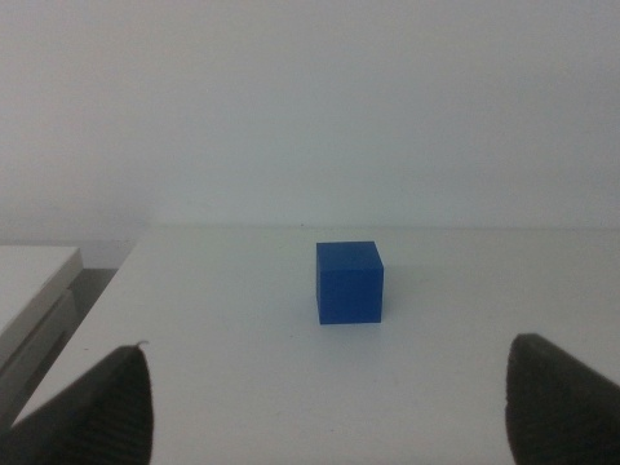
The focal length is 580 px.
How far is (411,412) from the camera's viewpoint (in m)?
0.379

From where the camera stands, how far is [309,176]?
2.012 feet

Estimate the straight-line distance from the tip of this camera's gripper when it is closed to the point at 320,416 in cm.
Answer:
27.1

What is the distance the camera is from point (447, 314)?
481 millimetres

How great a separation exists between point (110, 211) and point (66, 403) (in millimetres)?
573

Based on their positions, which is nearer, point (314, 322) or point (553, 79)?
point (314, 322)

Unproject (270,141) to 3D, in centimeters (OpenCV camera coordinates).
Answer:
(-4.0, -9.3, 59.7)

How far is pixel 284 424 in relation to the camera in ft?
1.216

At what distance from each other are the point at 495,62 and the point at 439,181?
0.128 m

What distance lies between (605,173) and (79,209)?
0.555 metres

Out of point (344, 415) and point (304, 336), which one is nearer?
point (344, 415)

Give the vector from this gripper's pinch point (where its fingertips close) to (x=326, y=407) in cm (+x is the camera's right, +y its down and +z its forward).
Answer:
(0.7, 8.4, 26.4)

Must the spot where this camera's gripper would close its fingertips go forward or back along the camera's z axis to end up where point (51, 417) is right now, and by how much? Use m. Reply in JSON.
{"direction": "back", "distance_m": 0.031}

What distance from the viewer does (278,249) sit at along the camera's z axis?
586 millimetres

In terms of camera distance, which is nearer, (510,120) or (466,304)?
(466,304)

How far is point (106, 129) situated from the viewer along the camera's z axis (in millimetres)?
596

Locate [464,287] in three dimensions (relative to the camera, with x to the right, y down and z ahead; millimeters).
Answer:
(137, 49, 519)

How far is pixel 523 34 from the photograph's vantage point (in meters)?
0.548

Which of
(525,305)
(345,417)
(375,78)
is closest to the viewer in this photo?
(345,417)

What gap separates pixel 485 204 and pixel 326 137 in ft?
0.606

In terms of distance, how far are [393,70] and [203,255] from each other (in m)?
0.257

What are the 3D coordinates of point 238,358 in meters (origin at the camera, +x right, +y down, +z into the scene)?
(-0.053, 0.092, 0.429)

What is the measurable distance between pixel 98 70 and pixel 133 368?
1.721 ft

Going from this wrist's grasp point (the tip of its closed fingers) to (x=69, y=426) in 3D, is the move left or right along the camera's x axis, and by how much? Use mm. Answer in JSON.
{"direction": "left", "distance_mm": 39}

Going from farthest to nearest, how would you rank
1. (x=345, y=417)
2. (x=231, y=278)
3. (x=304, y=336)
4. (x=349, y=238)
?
(x=349, y=238)
(x=231, y=278)
(x=304, y=336)
(x=345, y=417)

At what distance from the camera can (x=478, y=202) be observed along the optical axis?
62.2 centimetres

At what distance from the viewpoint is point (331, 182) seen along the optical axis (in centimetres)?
61.6
